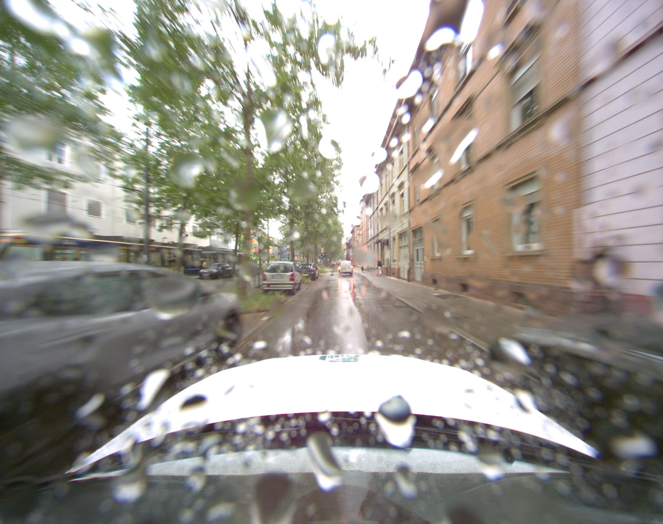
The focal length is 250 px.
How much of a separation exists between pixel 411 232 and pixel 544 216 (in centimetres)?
1069

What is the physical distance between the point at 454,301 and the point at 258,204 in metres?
8.38

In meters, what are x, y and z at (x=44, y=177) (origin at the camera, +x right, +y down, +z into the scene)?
(-3.01, -0.85, 2.56)

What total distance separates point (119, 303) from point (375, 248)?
30.9 metres

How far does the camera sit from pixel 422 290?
38.9ft

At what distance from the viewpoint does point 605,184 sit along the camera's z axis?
4522 mm

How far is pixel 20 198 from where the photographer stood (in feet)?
57.7

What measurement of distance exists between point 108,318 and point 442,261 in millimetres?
11785

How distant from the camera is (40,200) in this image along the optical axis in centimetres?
1874

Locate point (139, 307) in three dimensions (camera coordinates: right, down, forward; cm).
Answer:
(-191, 46, 242)

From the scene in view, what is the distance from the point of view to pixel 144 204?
52.9ft

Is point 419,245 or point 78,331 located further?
point 419,245

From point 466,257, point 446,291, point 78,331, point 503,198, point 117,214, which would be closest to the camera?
point 78,331

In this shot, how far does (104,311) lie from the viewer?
2.10 metres

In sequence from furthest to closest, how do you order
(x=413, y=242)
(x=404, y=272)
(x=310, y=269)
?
(x=310, y=269), (x=404, y=272), (x=413, y=242)

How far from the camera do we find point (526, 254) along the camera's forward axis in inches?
254

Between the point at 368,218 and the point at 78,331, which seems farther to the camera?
the point at 368,218

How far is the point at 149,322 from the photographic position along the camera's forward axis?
2.45 metres

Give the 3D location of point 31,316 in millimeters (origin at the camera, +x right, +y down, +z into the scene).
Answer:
(-2010, 361, 1635)

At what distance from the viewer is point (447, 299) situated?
876cm

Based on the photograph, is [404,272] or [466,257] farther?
[404,272]

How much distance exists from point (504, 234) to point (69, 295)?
29.0 feet

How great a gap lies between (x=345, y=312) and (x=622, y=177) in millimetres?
6470
